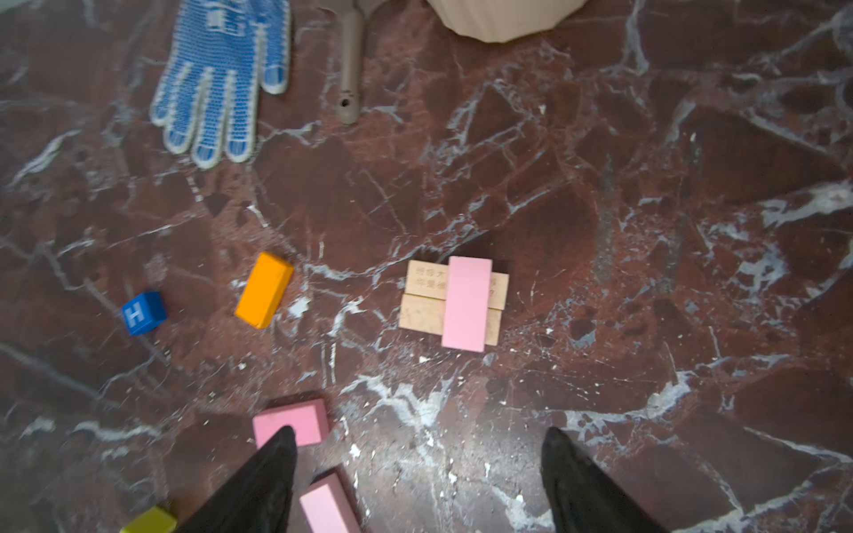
<question>If the image were displayed upside down on a monitor, which of the tan block at (428, 274) or the pink oblong block at (330, 515) would a viewer see further down the screen?
A) the pink oblong block
B) the tan block</question>
<answer>B</answer>
<question>If the tan block at (428, 274) is towed to the right on screen, is it being pulled toward the orange block at (271, 274)?
A) no
B) yes</question>
<answer>A</answer>
<question>With a horizontal ruler's zero at the left edge of the photo, which has the smaller reading, the orange block at (271, 274) or the tan block at (428, 274)?
A) the orange block
B) the tan block</question>
<answer>A</answer>
